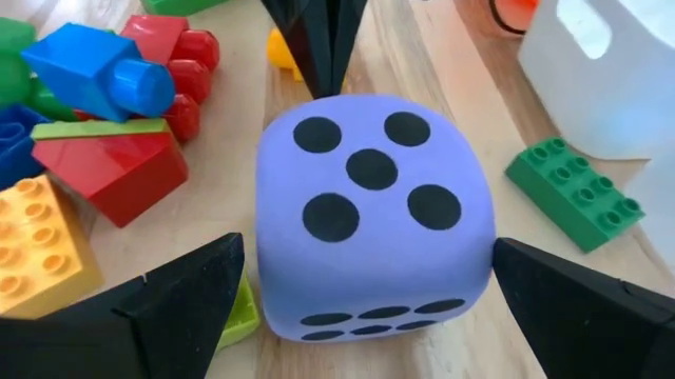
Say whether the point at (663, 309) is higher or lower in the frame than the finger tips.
Lower.
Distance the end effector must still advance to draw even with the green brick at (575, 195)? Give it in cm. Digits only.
7.7
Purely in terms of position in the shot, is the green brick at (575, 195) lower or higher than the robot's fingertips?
Higher.
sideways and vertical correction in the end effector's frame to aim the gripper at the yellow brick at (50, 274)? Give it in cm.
13.4 left / 2.9 down
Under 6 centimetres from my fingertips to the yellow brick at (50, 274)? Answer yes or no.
No.
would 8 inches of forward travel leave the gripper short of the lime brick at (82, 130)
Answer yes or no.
No.
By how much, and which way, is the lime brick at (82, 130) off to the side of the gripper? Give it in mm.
142 left
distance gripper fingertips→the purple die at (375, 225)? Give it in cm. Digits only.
1.3
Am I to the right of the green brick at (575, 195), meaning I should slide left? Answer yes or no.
No.
